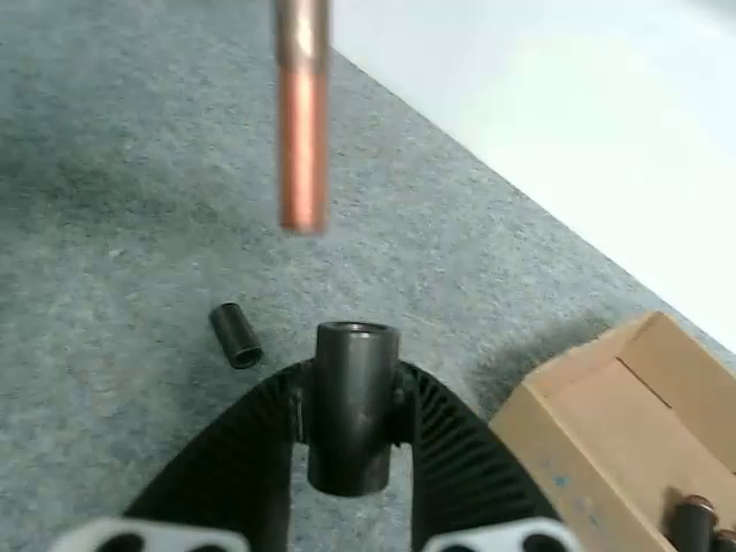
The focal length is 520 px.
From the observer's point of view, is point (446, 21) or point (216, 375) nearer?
point (216, 375)

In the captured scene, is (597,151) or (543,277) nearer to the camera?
(543,277)

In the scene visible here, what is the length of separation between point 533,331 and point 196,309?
23.3cm

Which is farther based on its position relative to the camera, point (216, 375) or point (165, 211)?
point (165, 211)

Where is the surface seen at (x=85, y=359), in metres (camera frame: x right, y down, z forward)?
(-0.145, 0.041, 0.256)

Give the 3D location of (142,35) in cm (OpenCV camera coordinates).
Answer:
(-24.2, -24.5, 52.8)

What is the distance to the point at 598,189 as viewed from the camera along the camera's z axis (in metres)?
0.48

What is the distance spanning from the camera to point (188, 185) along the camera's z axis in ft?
1.23

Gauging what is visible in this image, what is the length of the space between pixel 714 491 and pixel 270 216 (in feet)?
1.12

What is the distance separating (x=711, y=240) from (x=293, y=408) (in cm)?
43.4

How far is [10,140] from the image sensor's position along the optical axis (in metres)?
0.35

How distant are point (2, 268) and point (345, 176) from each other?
0.846ft

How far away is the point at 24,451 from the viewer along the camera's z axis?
0.714ft

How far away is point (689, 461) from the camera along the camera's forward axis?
33.1cm

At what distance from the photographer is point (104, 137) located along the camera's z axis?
15.26 inches

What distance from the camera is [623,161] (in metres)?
0.46

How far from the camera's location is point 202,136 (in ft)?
1.40
